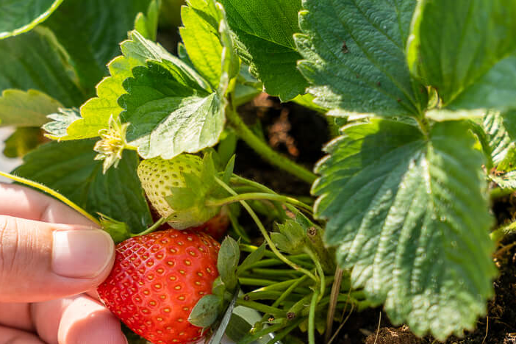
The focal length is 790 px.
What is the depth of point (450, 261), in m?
0.178
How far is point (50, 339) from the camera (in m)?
0.288
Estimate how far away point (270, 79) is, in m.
0.223
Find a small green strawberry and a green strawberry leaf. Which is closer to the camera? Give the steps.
Small green strawberry: pixel (180, 189), depth ≈ 21.2 cm
Green strawberry leaf: pixel (410, 218), depth ≈ 18.3 cm
Compare the depths: 18.3 < 21.2
Closer: green strawberry leaf
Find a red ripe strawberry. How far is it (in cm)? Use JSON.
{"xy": [161, 284], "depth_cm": 21.5}
